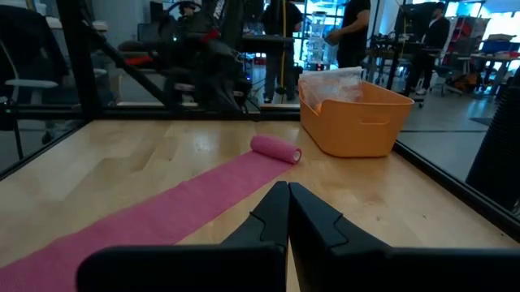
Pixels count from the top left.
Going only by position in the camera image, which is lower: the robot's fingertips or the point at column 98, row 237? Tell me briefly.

In the camera image, the point at column 98, row 237 appears lower than the robot's fingertips.

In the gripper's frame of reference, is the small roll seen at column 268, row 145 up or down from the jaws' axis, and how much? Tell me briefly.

It's 12.3 cm down.

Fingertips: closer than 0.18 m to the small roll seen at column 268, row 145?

nope

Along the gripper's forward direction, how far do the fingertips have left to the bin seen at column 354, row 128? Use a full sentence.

Only counting the approach direction, the bin seen at column 354, row 128 is forward of the fingertip plane by 38.8 cm.

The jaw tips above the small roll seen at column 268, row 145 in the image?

Nope.

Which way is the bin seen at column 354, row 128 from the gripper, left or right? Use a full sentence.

The bin seen at column 354, row 128 is positioned to the gripper's right.

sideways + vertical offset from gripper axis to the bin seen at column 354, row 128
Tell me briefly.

Go 16.5 cm right and 8.7 cm down.

